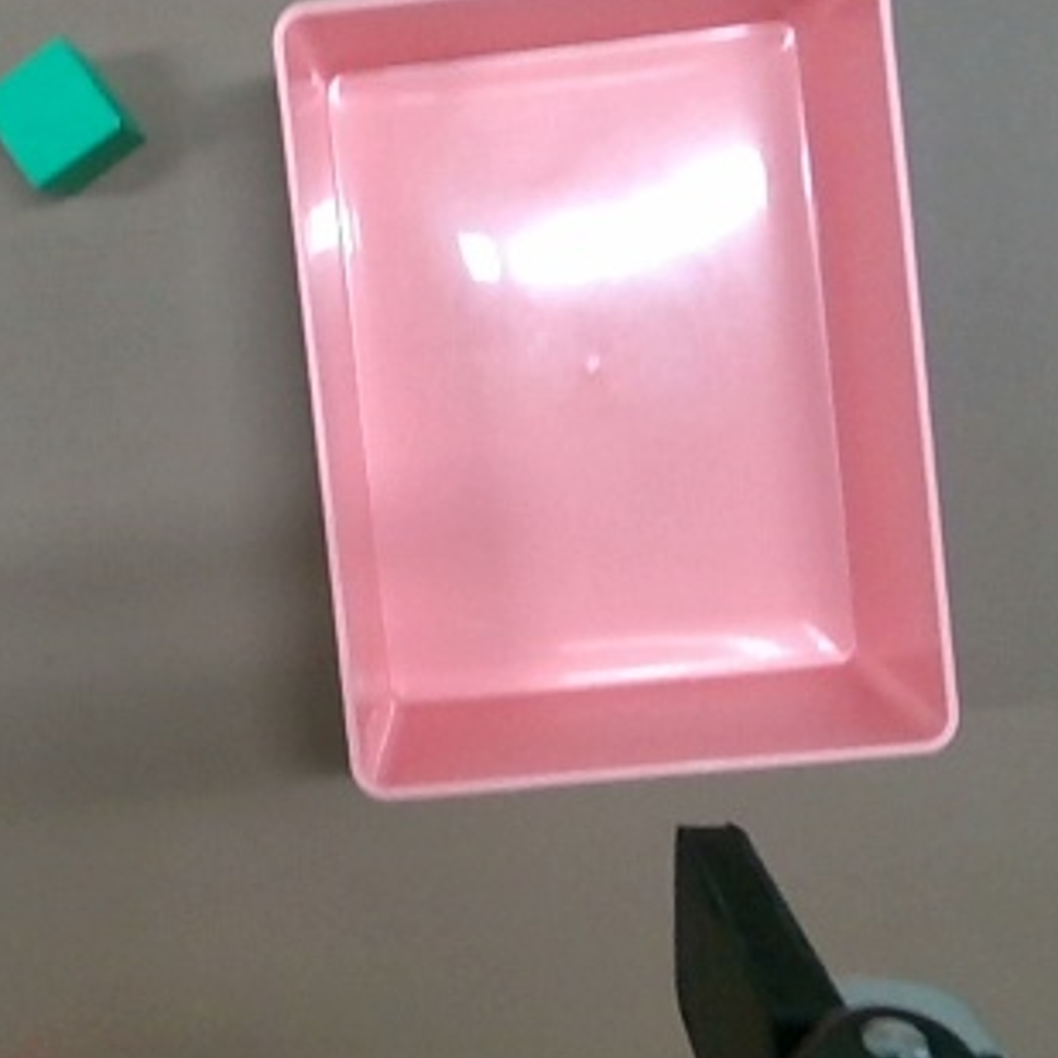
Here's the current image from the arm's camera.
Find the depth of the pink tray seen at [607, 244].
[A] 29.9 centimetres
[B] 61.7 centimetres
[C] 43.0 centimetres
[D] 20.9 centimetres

[B] 61.7 centimetres

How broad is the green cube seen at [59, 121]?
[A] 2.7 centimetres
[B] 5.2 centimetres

[B] 5.2 centimetres

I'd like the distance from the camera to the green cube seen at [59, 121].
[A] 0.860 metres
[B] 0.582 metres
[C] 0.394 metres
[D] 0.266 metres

[B] 0.582 metres

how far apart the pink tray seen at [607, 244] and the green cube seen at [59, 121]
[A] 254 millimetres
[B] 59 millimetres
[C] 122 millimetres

[A] 254 millimetres

